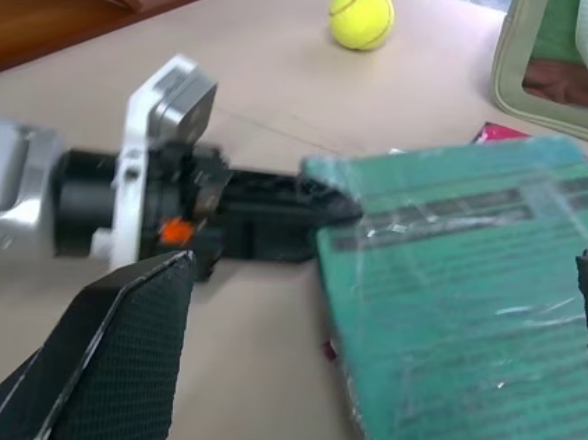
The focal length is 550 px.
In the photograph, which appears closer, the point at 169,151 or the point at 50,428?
the point at 50,428

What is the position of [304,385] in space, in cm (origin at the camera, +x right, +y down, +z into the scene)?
(0.5, 7.8, 26.0)

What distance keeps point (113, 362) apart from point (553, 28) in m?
0.449

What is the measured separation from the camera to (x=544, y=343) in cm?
22.3

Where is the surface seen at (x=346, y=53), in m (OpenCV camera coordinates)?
(0.050, -0.156, 0.511)

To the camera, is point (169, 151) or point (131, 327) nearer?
point (131, 327)

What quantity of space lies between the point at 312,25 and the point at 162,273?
50.6cm

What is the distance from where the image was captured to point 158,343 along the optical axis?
0.284ft

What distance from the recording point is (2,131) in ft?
0.746

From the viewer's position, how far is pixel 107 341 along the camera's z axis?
7.1 cm

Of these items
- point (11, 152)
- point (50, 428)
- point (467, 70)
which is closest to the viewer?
point (50, 428)

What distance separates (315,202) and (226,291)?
2.74 inches

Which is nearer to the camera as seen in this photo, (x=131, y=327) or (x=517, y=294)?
(x=131, y=327)

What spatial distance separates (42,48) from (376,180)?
311 millimetres

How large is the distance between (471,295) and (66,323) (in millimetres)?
203

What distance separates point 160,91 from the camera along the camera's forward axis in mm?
258

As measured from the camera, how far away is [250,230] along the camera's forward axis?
266 millimetres

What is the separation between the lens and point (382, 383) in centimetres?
21.6

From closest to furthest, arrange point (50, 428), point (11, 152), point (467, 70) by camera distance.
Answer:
point (50, 428) → point (11, 152) → point (467, 70)

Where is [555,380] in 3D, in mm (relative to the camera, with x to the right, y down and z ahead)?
(104, 64, 211)

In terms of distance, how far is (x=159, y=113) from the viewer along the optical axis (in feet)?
0.831

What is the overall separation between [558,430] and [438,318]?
63mm

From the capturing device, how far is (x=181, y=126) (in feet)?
0.860
